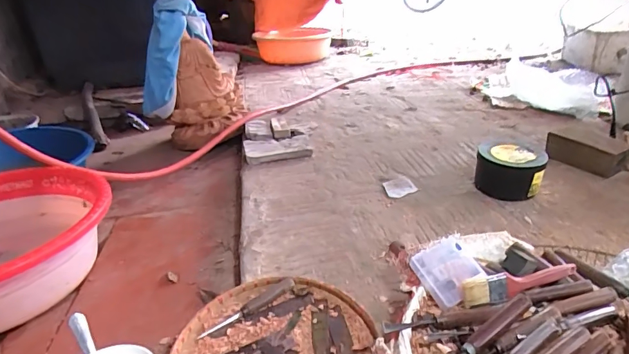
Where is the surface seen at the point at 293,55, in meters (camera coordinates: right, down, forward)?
(-0.112, -0.664, 2.283)

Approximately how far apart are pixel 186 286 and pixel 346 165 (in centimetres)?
51.0

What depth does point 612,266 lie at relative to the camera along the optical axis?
621 mm

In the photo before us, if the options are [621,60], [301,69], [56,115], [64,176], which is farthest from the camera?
[301,69]

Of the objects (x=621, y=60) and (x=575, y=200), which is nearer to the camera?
(x=575, y=200)

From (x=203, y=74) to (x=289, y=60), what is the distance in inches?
42.04

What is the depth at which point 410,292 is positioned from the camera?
607 millimetres

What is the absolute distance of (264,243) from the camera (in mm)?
860

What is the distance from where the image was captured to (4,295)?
2.292ft

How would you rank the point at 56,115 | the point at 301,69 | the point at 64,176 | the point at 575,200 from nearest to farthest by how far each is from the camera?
the point at 575,200 → the point at 64,176 → the point at 56,115 → the point at 301,69

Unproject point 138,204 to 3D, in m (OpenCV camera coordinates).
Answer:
(-0.486, 0.075, 1.158)

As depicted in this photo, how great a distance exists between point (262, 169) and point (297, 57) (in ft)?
4.347

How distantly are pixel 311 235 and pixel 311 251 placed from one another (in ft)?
0.175

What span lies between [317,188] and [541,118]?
78.2 centimetres

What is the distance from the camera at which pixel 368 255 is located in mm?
785

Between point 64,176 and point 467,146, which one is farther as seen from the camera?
point 467,146

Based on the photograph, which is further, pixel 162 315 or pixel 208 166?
pixel 208 166

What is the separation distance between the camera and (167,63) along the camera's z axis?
4.405 ft

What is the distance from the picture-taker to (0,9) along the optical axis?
79.43 inches

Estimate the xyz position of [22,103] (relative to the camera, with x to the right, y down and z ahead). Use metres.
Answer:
(-1.197, -0.300, 1.725)

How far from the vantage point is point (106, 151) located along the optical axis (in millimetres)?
1530

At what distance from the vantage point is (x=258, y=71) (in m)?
2.239

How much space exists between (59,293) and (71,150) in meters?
0.608
